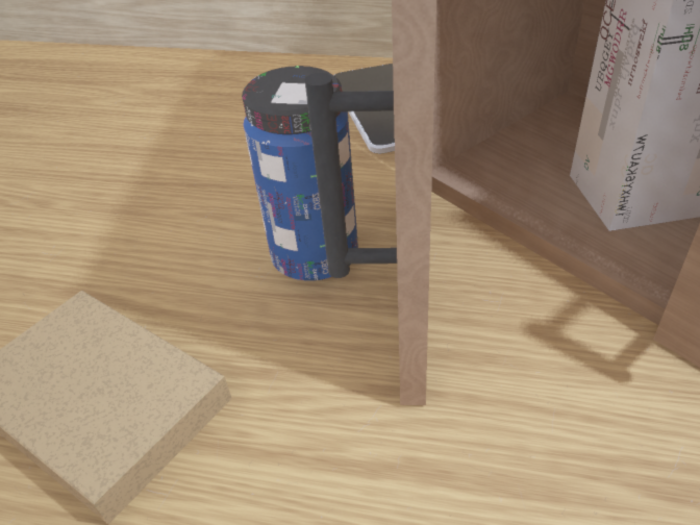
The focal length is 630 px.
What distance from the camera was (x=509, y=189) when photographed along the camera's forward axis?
0.461 metres

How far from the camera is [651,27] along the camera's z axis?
13.26 inches

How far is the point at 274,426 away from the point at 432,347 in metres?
0.104

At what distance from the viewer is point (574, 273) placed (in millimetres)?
410

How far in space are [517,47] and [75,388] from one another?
0.385 metres

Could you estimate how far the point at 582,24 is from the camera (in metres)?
0.519

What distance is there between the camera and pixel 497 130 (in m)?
0.518

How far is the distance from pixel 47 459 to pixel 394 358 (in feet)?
0.615

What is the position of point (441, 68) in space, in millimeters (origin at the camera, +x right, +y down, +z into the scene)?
(63, -134, 432)

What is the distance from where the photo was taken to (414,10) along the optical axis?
198mm

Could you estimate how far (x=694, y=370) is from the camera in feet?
1.149

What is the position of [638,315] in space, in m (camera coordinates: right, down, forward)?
(0.179, 0.033, 0.383)

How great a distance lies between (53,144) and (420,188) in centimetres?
45.0

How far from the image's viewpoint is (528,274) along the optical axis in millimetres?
415

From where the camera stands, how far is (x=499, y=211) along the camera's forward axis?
1.452ft

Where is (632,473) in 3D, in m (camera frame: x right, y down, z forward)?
(0.141, 0.105, 0.308)
